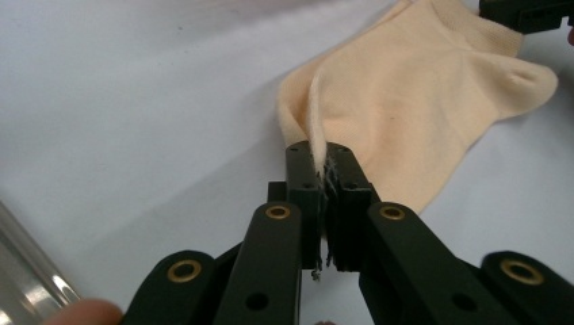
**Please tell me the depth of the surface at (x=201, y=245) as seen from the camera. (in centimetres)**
9.9 cm

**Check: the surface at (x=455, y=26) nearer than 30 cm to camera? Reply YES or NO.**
YES

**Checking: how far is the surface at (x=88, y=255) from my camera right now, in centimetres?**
8.9 cm

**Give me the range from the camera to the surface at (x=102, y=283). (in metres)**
0.087 m

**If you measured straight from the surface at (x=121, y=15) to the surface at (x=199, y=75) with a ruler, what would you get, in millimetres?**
46 mm

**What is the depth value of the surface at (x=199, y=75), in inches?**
5.1 in

